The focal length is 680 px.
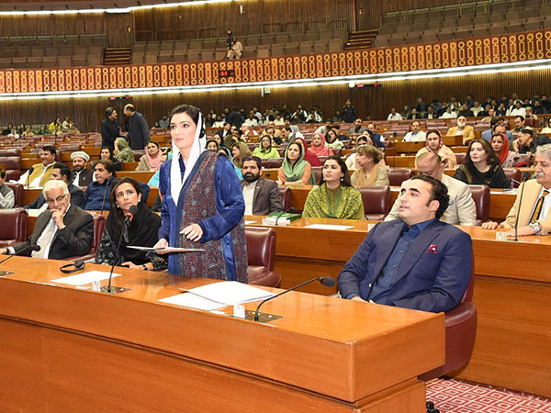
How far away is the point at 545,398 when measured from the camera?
299cm

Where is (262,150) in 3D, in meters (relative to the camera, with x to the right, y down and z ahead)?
(-0.18, -0.75, 9.01)

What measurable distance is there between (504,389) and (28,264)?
2207 millimetres

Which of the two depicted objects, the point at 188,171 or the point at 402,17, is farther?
the point at 402,17

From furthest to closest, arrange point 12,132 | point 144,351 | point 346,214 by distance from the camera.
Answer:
point 12,132, point 346,214, point 144,351

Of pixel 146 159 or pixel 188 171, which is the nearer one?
pixel 188 171

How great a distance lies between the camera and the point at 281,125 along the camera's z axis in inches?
674

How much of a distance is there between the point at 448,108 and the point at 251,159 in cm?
1242

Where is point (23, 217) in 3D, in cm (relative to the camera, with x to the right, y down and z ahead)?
(-179, 8, 482)

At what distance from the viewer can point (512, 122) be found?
12.9 metres

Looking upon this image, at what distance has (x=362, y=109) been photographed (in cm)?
2039

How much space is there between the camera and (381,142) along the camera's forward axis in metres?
10.3

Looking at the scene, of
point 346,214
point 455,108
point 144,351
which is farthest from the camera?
point 455,108

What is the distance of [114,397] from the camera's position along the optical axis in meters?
2.23

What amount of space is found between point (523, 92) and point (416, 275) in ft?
56.5

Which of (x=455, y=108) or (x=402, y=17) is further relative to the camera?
(x=402, y=17)

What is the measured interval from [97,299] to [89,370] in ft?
0.85

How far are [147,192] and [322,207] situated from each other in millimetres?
1787

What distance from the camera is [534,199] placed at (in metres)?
3.54

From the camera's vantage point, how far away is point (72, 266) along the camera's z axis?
9.29 feet

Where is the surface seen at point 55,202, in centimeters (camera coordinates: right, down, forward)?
(-137, -3, 423)

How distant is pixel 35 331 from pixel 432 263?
148 cm

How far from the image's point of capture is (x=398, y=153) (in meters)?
10.8
